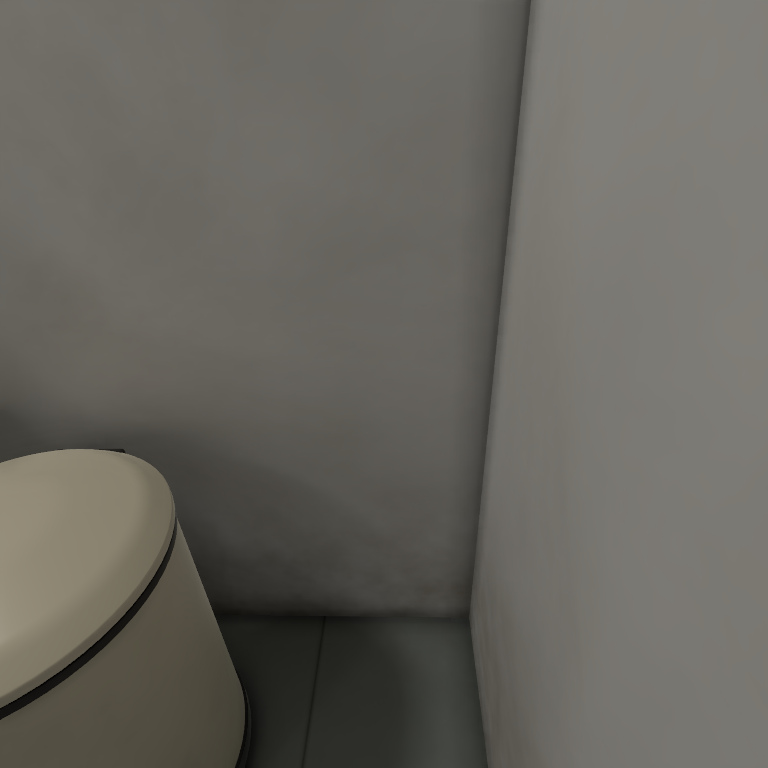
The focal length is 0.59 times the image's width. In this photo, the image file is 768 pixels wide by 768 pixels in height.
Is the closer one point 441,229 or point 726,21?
point 726,21

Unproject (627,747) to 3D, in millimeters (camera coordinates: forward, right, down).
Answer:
(187, 97, 145)

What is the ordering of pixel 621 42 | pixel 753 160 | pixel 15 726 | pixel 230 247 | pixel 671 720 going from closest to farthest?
1. pixel 753 160
2. pixel 671 720
3. pixel 621 42
4. pixel 15 726
5. pixel 230 247

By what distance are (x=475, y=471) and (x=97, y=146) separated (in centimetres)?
46.4

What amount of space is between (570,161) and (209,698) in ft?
1.753

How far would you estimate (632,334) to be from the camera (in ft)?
0.585

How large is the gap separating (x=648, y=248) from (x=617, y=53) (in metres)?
0.087

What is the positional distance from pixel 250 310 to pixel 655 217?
1.152 ft

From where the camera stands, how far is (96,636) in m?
0.307

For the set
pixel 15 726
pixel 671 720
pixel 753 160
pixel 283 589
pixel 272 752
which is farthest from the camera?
pixel 283 589

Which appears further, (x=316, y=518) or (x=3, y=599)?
(x=316, y=518)

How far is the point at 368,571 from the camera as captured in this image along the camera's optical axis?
63.1 cm

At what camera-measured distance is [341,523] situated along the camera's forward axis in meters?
0.583

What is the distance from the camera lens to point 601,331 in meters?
0.206

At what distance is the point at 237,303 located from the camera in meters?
0.433

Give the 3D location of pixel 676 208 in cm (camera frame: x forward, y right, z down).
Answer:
(14.8, 9.3, -5.6)

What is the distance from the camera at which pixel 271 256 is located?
0.409m

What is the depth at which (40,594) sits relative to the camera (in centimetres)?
30.6

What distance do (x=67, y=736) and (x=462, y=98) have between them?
0.524m

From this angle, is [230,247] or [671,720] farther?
[230,247]

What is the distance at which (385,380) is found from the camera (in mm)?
471

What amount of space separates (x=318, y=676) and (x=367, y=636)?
8.2 cm

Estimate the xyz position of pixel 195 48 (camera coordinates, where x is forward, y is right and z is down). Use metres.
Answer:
(0.332, -0.133, -0.238)
